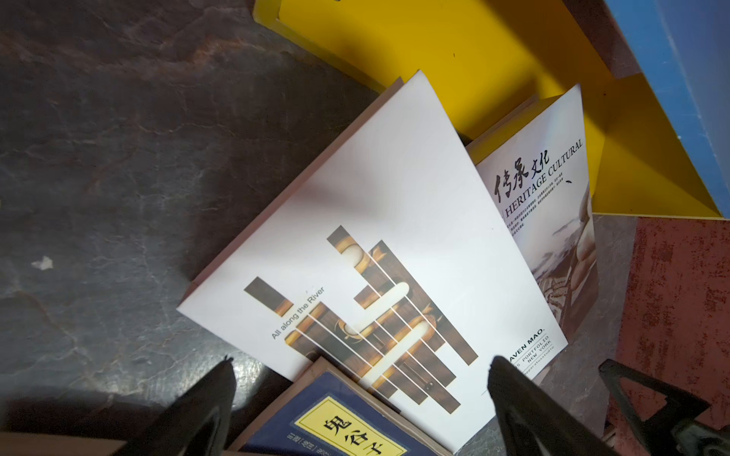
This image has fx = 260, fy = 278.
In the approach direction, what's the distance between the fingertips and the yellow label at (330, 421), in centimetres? 4.3
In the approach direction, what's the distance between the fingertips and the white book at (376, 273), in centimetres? 7.3
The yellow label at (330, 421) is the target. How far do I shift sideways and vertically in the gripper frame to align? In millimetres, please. left 23, down 113
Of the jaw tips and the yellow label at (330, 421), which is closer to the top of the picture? the jaw tips
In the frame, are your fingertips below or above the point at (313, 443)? above
